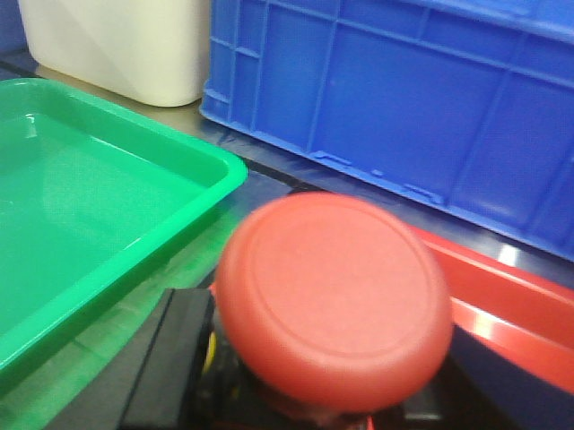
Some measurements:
camera range to the surface at (296, 138) (cm): 42
farther item, the surface at (400, 154) vs the red button seen at (336, 290): surface at (400, 154)
3D dist the surface at (557, 33) to the red button seen at (336, 290) (cm): 29
